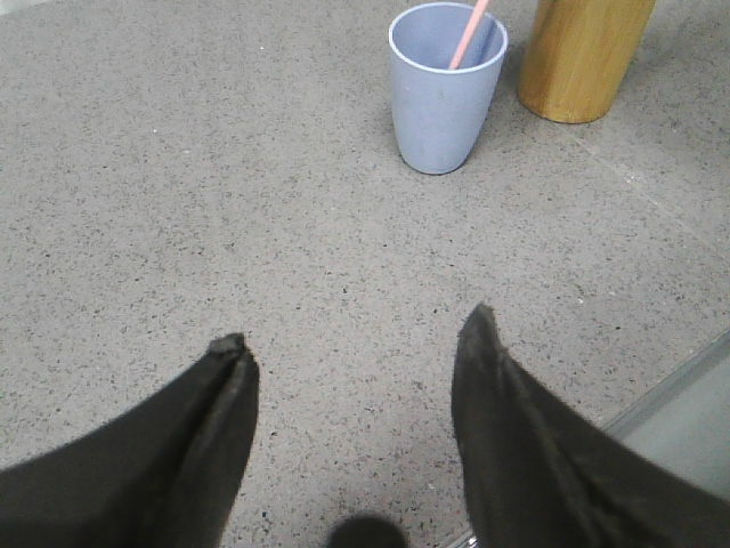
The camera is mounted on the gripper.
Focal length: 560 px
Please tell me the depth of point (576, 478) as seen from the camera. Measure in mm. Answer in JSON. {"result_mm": 72}
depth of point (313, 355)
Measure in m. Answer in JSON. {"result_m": 0.351}
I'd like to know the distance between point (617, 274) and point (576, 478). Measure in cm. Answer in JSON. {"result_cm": 34.2}
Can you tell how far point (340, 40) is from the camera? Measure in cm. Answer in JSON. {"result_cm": 55.1}
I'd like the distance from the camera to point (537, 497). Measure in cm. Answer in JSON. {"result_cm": 8.1}
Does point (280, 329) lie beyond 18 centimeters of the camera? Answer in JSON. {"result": true}
